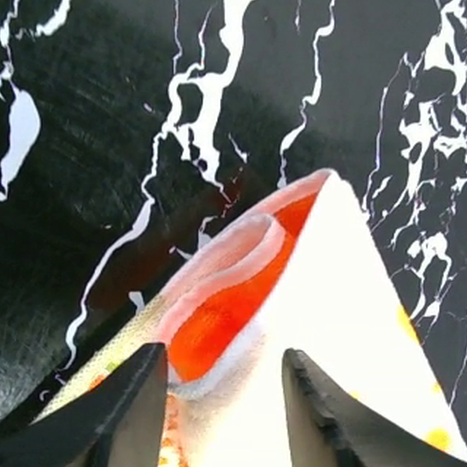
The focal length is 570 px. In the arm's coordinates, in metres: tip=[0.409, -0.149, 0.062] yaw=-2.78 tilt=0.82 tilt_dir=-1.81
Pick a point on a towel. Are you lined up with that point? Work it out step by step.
Towel: pixel (292, 278)
Spot straight below the gripper: (196, 349)
Gap right in the picture ≈ 0.027 m
Gap up in the picture ≈ 0.020 m
Picture right, in the arm's axes = (cos(yaw), sin(yaw)) = (cos(-2.78), sin(-2.78)) = (-0.935, -0.354)
Picture up, in the arm's axes = (-sin(yaw), cos(yaw)) = (0.354, -0.935)
Move = gap right × picture right + gap up × picture up = 0.027 × (-0.935, -0.354) + 0.020 × (0.354, -0.935) = (-0.018, -0.028) m
Goal = tip + move = (0.409, -0.149) + (-0.018, -0.028) = (0.391, -0.177) m
Distance to move = √((-0.018)² + (-0.028)²) = 0.033 m
Lined up (within 0.02 m)? 0.033 ≥ 0.02, so no
